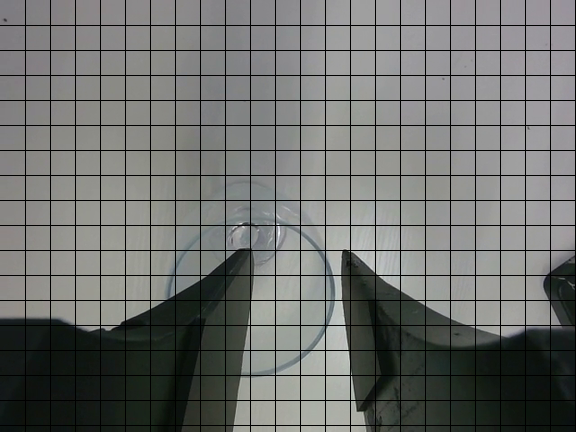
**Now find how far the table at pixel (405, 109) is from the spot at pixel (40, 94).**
0.313 m

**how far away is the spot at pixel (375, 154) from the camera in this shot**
0.327 m

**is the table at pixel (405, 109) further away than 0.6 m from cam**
No

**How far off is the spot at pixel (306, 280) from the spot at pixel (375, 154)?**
0.135 m

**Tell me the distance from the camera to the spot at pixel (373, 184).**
0.330 m

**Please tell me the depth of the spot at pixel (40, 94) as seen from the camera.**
0.282 m

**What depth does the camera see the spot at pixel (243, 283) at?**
0.132 m

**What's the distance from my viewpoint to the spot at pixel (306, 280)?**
0.335 m

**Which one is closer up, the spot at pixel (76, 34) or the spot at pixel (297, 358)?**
The spot at pixel (76, 34)

